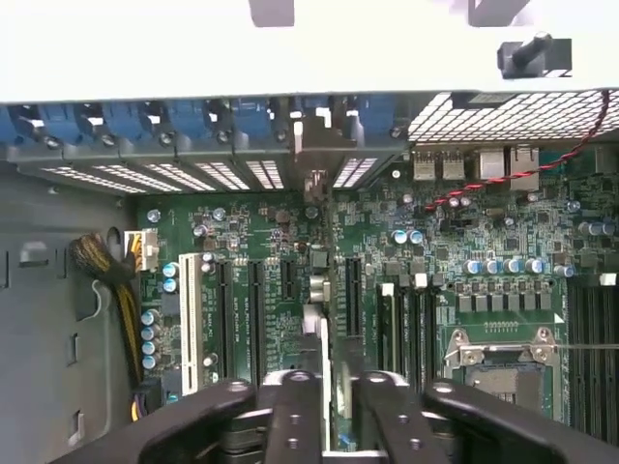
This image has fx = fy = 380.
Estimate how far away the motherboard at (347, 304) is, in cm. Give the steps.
True size ≈ 28.5 cm
Edges: (143, 330), (600, 274)
Apparent size = √((600 − 143)² + (330 − 274)²) = 460 px
Depth = focal length × true size ÷ apparent size = 380 × 28.5 ÷ 460 = 23.5 cm
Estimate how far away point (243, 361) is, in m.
0.241
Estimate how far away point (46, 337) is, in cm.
16.5
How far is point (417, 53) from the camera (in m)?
0.095
